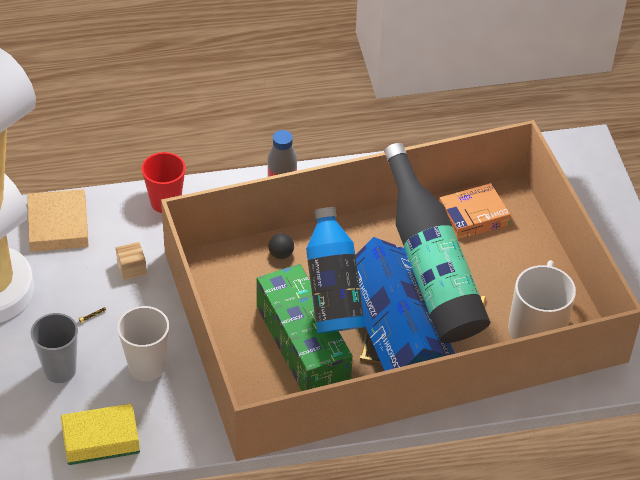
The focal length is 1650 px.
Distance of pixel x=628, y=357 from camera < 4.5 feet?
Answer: No
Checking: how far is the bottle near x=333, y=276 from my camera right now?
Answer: Around 7.5 feet
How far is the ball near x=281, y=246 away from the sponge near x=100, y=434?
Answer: Around 1.4 feet
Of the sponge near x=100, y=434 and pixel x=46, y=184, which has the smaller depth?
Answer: The sponge near x=100, y=434
